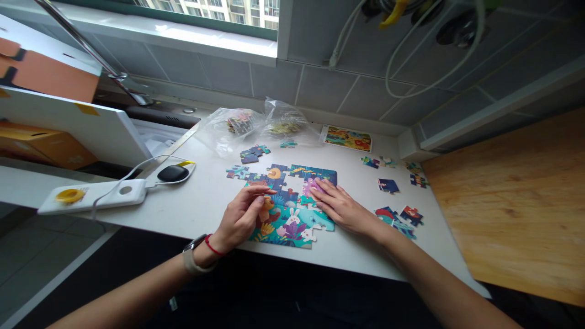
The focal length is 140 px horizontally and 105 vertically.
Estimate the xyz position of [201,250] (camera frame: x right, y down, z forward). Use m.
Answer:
(-0.138, 0.191, 0.225)

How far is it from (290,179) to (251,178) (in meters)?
0.10

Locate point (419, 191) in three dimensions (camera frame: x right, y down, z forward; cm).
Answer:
(36.9, 11.5, 39.7)

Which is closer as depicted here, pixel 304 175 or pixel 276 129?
pixel 304 175

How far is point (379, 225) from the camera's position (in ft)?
0.84

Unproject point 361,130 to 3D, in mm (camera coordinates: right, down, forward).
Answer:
(272, -146, 525)

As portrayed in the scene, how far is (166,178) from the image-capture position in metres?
0.33

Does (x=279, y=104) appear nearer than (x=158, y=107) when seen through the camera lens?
Yes

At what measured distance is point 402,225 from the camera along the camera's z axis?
328mm

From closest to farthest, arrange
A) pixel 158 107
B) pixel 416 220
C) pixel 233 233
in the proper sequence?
pixel 233 233, pixel 416 220, pixel 158 107

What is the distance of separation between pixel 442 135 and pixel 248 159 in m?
0.52

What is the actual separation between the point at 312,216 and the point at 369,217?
114 mm

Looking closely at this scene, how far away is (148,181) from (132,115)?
470mm

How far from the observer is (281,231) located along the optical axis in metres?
0.30

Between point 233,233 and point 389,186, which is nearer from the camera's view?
point 233,233

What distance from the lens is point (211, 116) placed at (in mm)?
326

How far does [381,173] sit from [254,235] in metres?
0.39

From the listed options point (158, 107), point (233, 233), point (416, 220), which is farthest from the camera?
point (158, 107)

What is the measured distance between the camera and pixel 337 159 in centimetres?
43.9

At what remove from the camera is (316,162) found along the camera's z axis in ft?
1.38

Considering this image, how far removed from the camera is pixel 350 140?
488 mm

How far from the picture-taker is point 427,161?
45.0 cm

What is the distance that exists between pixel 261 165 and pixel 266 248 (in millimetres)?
239
